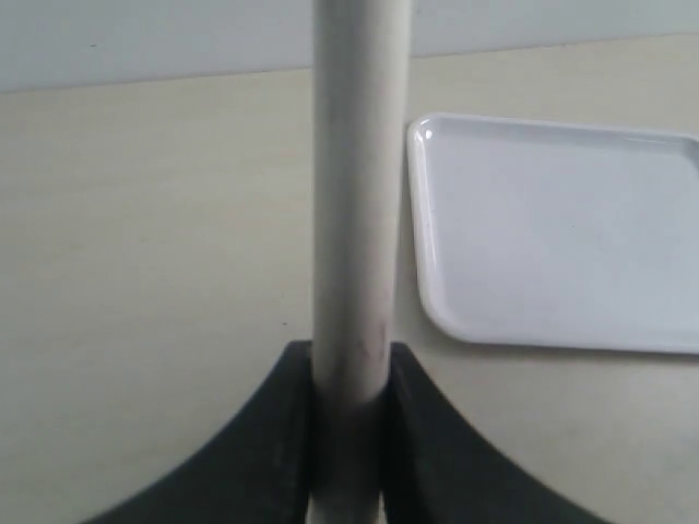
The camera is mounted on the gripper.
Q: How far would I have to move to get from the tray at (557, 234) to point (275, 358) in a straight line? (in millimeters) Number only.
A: 219
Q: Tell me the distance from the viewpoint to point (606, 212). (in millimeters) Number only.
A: 406
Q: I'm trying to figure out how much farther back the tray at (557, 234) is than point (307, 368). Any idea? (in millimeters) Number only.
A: 290
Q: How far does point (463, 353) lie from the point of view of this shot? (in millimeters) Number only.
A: 328
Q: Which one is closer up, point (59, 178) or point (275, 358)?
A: point (275, 358)
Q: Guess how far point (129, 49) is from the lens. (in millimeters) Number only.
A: 405
